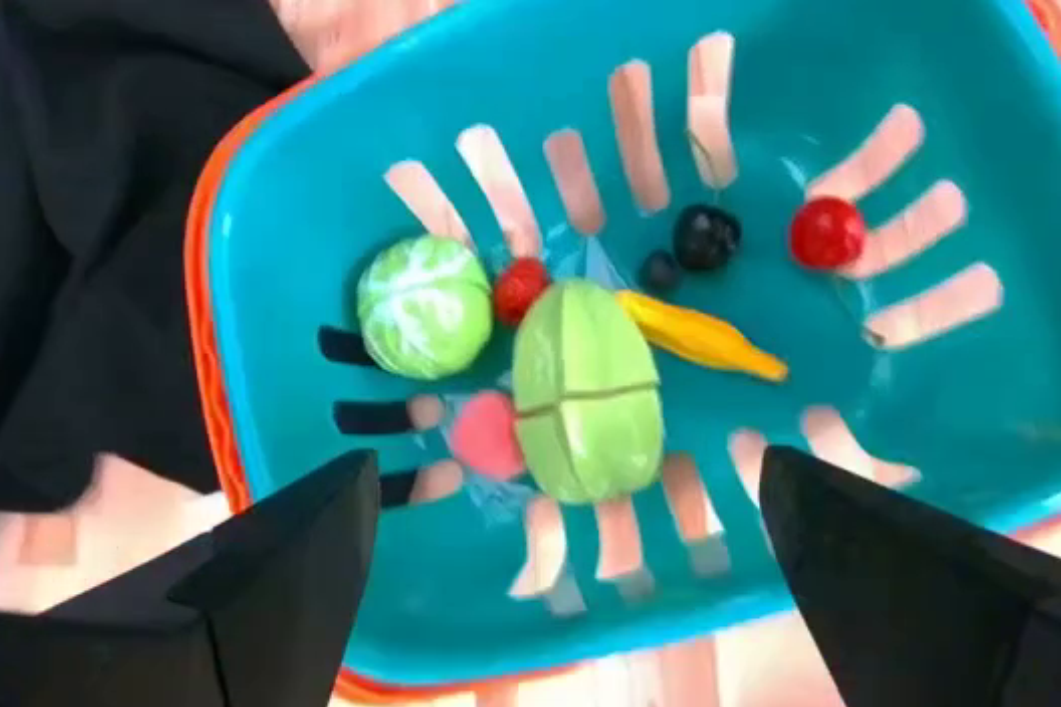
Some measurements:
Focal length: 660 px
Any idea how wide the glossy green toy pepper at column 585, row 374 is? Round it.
2 inches
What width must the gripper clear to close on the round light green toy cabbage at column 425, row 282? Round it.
2 inches
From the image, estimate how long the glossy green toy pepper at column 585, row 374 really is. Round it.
3 inches
